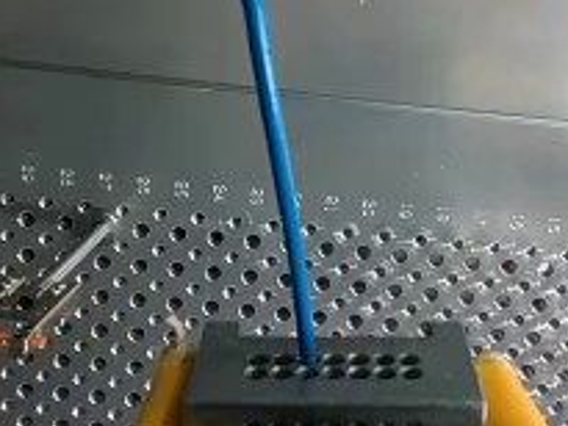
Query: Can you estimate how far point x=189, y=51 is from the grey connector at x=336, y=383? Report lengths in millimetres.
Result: Roughly 335 millimetres in a straight line.
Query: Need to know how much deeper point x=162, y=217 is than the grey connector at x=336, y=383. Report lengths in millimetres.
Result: 337 millimetres more distance.
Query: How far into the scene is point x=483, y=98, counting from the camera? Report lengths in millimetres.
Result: Its depth is about 426 millimetres.
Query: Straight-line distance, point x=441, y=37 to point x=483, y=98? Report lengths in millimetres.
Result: Close to 38 millimetres.
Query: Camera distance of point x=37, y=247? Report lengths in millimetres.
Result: About 454 millimetres from the camera.
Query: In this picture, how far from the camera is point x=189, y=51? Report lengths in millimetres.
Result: Maybe 427 millimetres.
